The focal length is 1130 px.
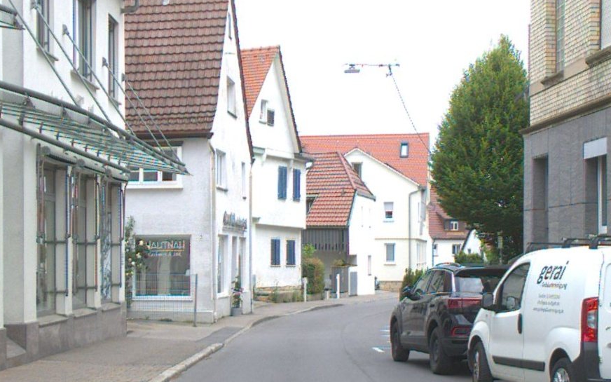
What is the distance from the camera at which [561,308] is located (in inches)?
460

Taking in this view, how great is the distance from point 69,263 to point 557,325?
9946 mm

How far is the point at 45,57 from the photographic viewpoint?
59.1 feet

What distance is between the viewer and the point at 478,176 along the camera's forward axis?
148 feet

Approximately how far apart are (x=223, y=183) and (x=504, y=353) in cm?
2077

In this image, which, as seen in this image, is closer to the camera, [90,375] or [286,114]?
[90,375]

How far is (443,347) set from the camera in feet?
52.2

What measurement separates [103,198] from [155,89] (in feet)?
35.2

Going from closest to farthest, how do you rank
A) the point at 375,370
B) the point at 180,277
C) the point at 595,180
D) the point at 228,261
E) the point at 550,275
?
the point at 550,275, the point at 375,370, the point at 595,180, the point at 228,261, the point at 180,277

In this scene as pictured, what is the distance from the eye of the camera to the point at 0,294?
602 inches

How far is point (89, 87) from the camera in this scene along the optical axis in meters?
21.1

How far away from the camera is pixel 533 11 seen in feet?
76.9

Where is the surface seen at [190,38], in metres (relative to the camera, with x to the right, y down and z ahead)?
(-3.38, -4.29, 33.47)

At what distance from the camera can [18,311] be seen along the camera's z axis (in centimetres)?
1652

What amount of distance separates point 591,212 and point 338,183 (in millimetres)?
47220

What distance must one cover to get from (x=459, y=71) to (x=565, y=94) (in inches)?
1067

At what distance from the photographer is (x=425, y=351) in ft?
57.2

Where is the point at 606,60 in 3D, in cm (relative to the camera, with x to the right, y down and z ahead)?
(503, -207, 1929)

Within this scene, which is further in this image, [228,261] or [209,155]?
[228,261]

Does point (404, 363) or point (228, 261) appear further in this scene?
point (228, 261)

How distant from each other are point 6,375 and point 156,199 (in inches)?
642

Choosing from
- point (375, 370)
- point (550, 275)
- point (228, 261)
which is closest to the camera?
point (550, 275)

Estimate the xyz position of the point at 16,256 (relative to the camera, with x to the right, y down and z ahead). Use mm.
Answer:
(-4284, 928, 16608)
